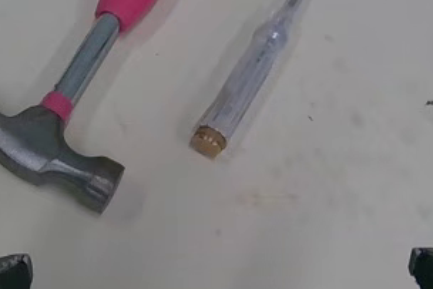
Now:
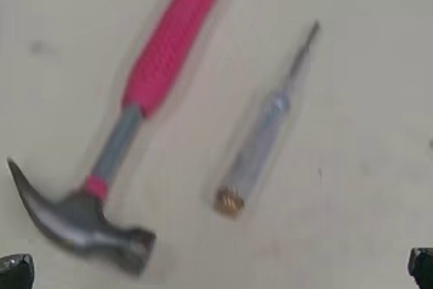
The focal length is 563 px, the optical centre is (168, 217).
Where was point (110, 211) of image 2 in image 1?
[72, 135]
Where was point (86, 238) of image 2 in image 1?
[42, 163]
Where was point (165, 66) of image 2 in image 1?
out of view
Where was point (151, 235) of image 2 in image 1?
[119, 168]
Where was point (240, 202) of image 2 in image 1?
[222, 142]
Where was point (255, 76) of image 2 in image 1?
[250, 1]
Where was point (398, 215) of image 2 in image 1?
[387, 175]
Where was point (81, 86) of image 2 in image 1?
out of view
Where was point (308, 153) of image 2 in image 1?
[299, 95]
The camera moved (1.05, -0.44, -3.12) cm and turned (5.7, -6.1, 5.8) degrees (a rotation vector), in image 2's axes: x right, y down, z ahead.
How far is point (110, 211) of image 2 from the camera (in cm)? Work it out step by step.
Same point in image 1: (72, 135)
Lens distortion: small
Corrected for the turn = (72, 135) rotated by (-5.7, 6.1, -5.8) degrees = (129, 199)
Parallax in x = 129 - 110 = 19 px
Pixels from centre = 129 - 168 = -39 px
Depth = (focal length * move right - pixels from centre * move ahead) / parallax = (563 * 1.05 - (-39) * (-3.12)) / 19 = (591.15 - 121.68) / 19 = 469.47 / 19 = 24.7 cm
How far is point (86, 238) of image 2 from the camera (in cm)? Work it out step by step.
Same point in image 1: (42, 163)
Lens distortion: small
Corrected for the turn = (42, 163) rotated by (-5.7, 6.1, -5.8) degrees = (102, 229)
Parallax in x = 102 - 86 = 16 px
Pixels from centre = 102 - 168 = -66 px
Depth = (focal length * move right - pixels from centre * move ahead) / parallax = (563 * 1.05 - (-66) * (-3.12)) / 16 = (591.15 - 205.92) / 16 = 385.23 / 16 = 24.1 cm
